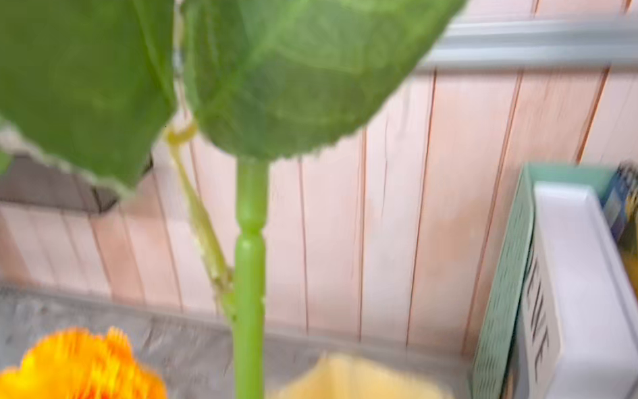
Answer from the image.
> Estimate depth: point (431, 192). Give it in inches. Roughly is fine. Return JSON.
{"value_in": 21}
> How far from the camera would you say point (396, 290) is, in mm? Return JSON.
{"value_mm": 614}
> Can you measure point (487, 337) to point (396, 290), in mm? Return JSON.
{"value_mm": 125}
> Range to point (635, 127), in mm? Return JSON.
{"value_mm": 461}
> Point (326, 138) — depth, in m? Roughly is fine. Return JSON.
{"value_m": 0.06}
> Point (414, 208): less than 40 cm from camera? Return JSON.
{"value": false}
